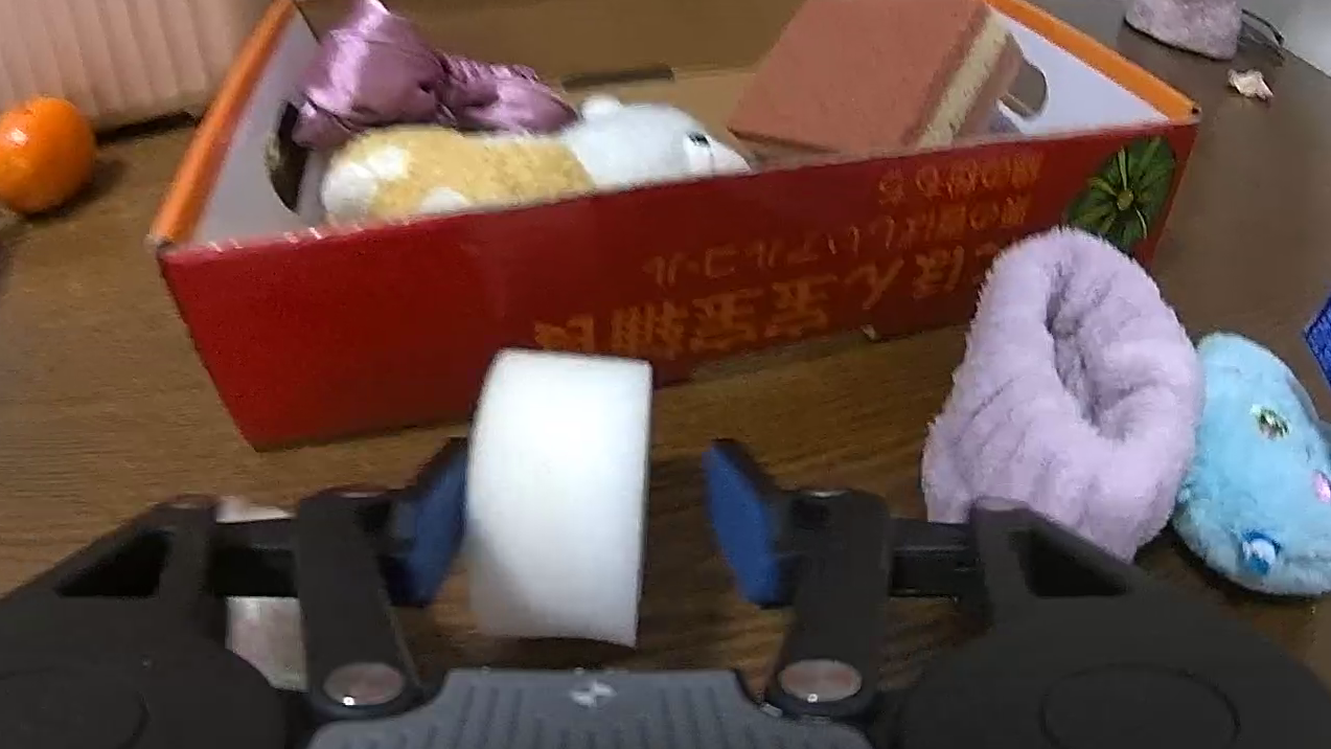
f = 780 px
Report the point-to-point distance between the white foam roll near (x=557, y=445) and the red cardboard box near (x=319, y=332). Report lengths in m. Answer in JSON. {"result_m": 0.080}
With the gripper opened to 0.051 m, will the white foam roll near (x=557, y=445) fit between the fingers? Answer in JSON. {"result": true}
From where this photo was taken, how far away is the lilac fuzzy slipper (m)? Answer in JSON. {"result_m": 0.133}
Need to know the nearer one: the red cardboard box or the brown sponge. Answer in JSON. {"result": "red cardboard box"}
